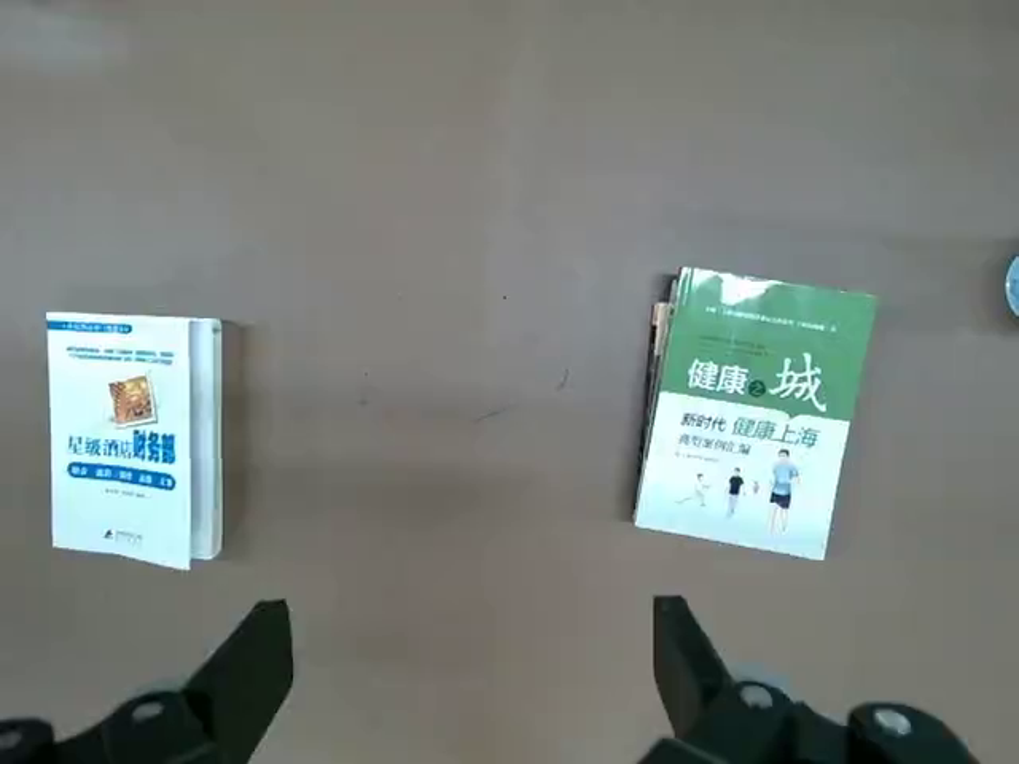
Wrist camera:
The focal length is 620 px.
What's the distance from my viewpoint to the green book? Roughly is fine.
56 cm

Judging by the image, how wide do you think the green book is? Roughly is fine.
18 cm

